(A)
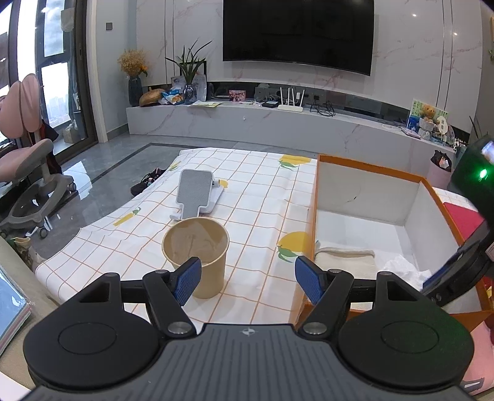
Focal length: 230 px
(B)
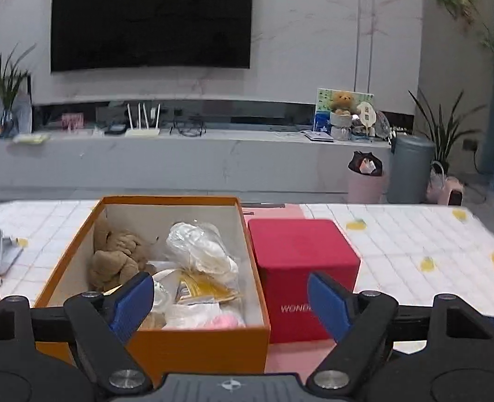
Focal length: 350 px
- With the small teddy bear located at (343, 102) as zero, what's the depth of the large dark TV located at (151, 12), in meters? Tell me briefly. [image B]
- Estimated -0.33m.
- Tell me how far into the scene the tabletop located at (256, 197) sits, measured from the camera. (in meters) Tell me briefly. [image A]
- Roughly 0.46m.
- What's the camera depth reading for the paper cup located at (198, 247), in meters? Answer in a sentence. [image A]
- I'd estimate 0.28m.
